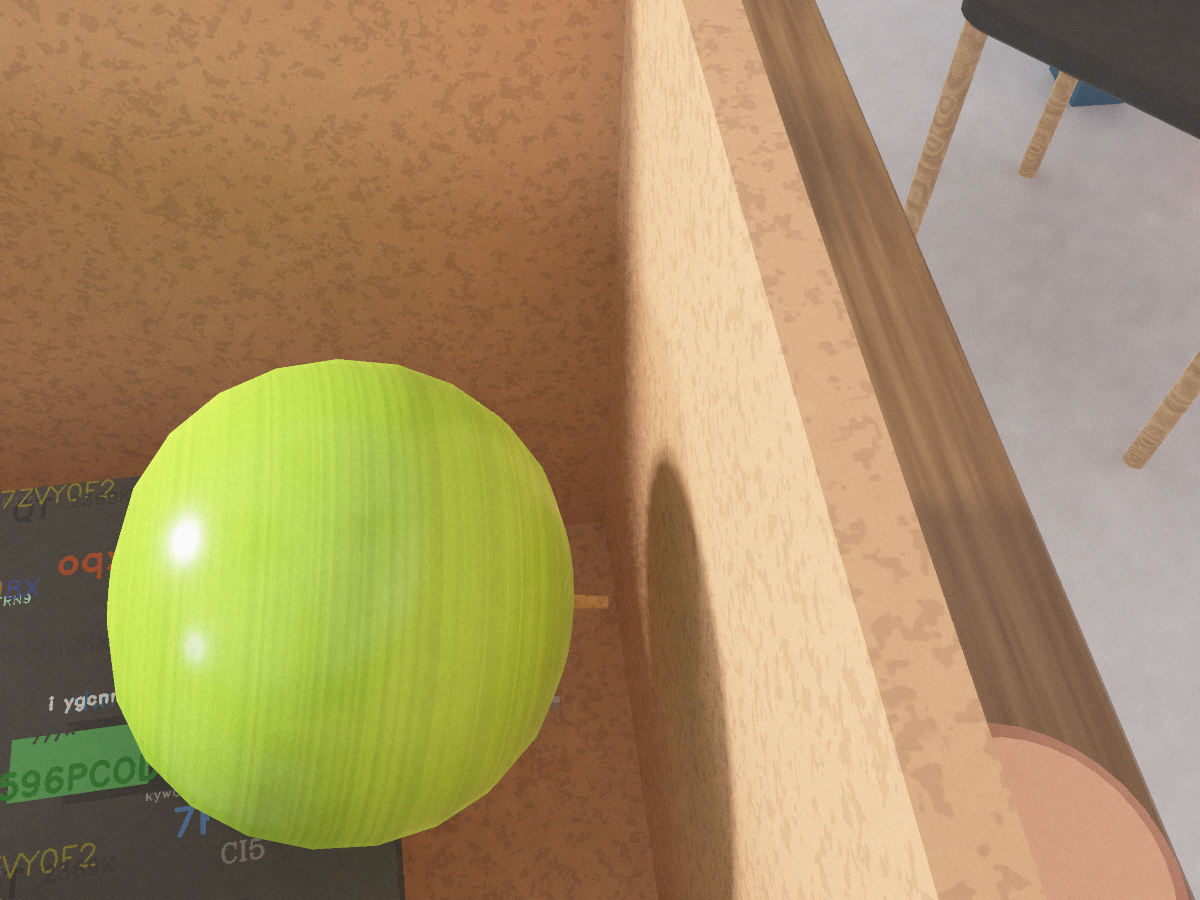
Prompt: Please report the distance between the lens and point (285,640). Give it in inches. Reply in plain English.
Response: The scene depth at point (285,640) is 5.9 in.

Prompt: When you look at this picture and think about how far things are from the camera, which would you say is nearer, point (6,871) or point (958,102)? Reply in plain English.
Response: Of point (6,871) and point (958,102), the camera is closer to point (6,871).

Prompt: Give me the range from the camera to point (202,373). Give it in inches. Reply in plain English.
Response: Judging by eye, point (202,373) is 10.7 in from the camera.

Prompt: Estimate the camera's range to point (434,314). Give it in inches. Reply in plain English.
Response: Point (434,314) appears at a camera distance of 10.4 in.

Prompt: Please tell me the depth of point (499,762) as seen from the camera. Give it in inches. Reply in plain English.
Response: The camera sees point (499,762) at a depth of 6.8 in.

